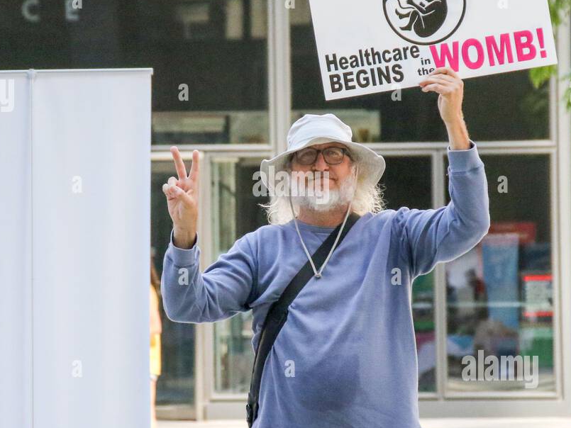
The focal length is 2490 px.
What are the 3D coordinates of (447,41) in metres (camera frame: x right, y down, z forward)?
(0.56, -0.60, 8.59)

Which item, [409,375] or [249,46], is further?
[249,46]

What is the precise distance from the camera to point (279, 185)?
803 cm

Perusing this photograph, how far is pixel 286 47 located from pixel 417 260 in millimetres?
17645

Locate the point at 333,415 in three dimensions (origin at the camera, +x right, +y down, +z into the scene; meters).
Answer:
(0.14, 0.58, 7.20)

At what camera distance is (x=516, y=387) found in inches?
996

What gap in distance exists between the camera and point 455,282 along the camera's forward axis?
82.7 feet

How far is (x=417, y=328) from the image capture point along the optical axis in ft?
83.0

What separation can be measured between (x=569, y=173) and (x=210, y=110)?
144 inches

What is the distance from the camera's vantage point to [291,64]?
82.6 feet

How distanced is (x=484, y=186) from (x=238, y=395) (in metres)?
17.9

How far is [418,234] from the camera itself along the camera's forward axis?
754 cm

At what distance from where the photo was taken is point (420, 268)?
7620 millimetres

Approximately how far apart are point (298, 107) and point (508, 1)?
16.7 meters

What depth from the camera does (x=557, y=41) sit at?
82.0ft

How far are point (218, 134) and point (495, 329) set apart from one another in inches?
135

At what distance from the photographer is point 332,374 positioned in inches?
282

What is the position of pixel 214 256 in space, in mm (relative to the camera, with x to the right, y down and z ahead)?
(-706, 420, 24798)

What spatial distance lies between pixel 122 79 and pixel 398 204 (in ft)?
46.9

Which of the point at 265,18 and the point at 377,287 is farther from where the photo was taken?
the point at 265,18
